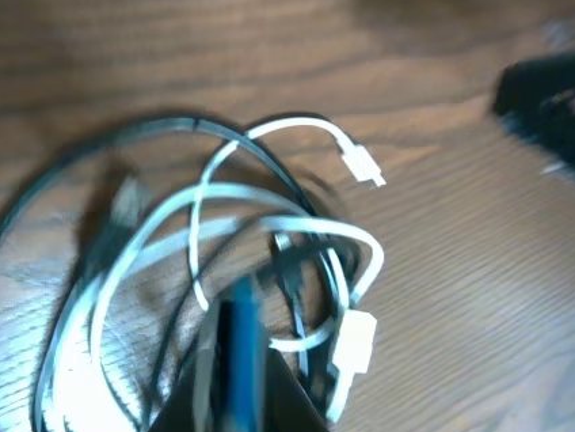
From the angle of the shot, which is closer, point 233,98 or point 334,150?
point 233,98

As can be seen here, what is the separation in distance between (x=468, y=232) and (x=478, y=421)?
0.123 meters

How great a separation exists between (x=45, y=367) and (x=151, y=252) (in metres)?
0.056

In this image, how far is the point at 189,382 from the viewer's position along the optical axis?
0.075 meters

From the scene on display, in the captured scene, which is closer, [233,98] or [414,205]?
[233,98]

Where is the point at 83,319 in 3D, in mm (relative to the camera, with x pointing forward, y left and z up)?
(156, 76, -39)

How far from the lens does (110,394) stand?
0.164 meters

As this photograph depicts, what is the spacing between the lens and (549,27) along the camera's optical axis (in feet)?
0.915

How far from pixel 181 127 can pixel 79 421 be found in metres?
0.119

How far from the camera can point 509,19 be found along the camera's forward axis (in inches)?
10.20

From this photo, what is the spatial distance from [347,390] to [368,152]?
120 mm

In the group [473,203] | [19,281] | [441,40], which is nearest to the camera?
[19,281]

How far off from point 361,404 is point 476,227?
0.390ft

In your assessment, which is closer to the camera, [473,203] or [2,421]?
[2,421]

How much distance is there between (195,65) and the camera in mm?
168

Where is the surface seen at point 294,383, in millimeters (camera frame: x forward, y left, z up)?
(77, -1, -29)

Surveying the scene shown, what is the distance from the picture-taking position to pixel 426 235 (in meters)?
0.245

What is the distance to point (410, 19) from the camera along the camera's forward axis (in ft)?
0.728

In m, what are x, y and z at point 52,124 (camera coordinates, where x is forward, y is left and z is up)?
(0.143, 0.081, 0.032)

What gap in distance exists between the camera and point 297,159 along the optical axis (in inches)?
7.76

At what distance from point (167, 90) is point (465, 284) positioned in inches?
7.87

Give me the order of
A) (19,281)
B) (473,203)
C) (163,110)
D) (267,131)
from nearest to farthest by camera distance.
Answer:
(19,281) < (163,110) < (267,131) < (473,203)

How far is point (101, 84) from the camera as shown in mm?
150
